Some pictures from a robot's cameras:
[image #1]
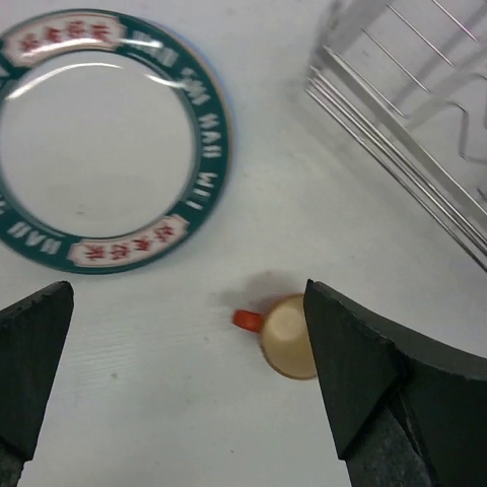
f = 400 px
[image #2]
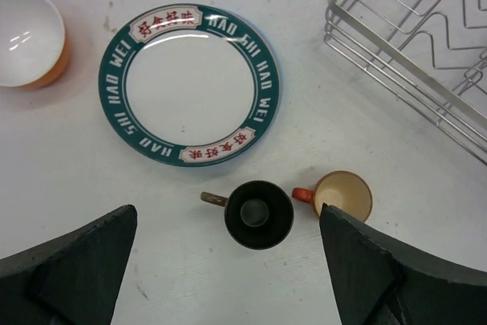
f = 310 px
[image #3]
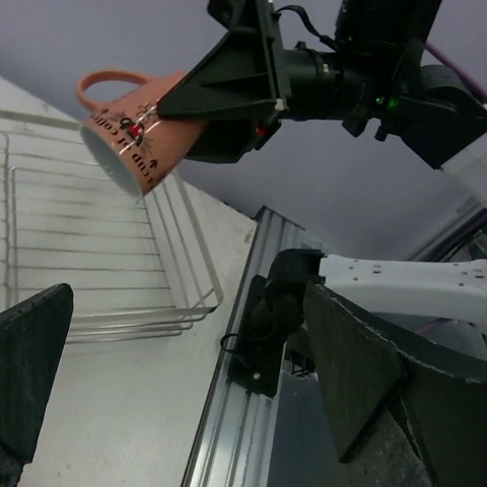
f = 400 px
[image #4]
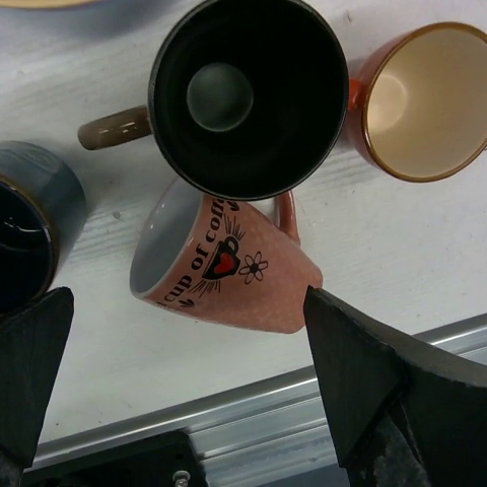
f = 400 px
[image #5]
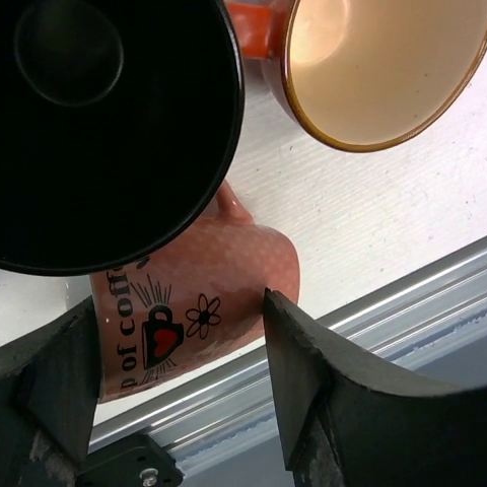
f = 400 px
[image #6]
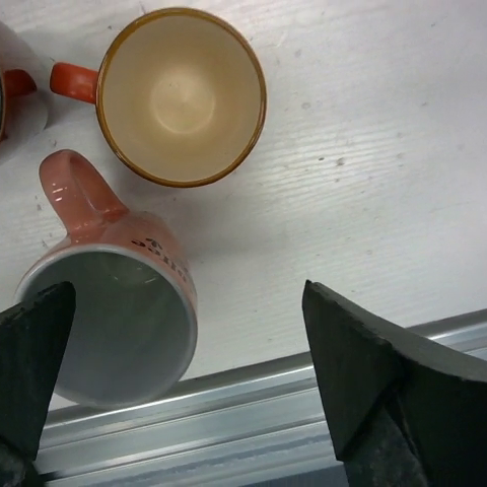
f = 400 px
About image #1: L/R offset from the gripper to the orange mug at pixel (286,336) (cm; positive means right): 7
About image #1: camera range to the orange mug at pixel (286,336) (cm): 30
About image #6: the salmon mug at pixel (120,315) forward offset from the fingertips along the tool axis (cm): 2
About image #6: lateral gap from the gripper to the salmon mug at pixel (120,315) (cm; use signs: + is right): -3
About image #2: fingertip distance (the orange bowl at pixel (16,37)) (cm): 41
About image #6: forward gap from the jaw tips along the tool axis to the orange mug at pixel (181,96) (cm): 10
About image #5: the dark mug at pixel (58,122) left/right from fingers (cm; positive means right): -4
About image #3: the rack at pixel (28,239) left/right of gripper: left
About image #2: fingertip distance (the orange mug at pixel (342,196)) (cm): 25
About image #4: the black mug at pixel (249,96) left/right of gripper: right
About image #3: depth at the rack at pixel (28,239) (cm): 52
